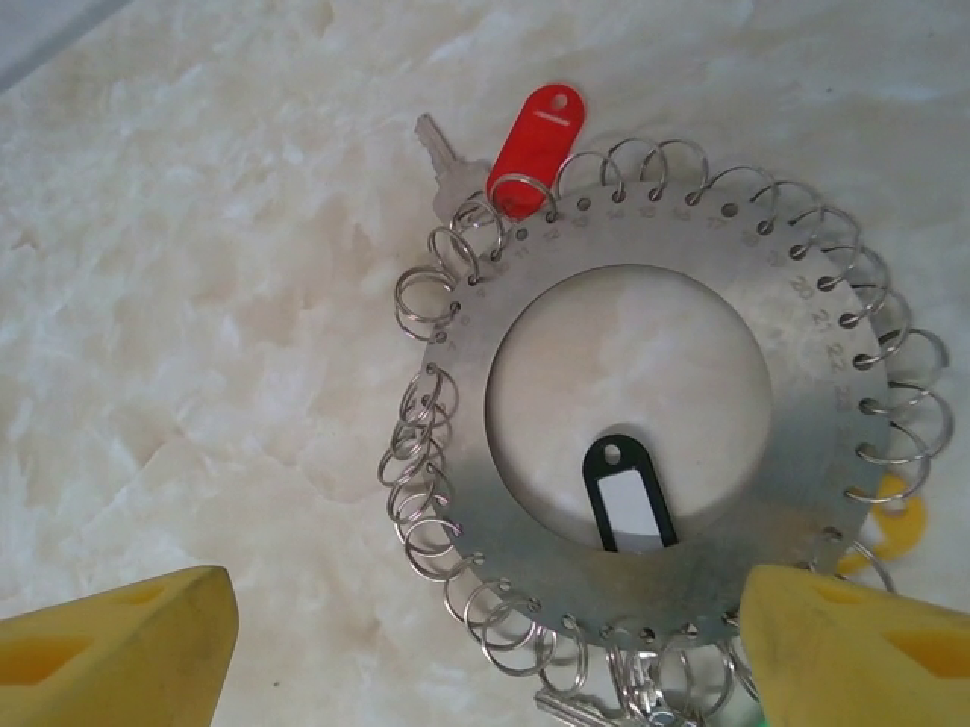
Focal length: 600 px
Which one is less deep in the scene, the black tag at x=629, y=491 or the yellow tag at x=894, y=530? The yellow tag.
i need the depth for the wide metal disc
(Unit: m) 0.194 m.
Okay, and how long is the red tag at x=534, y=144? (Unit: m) 0.048 m.
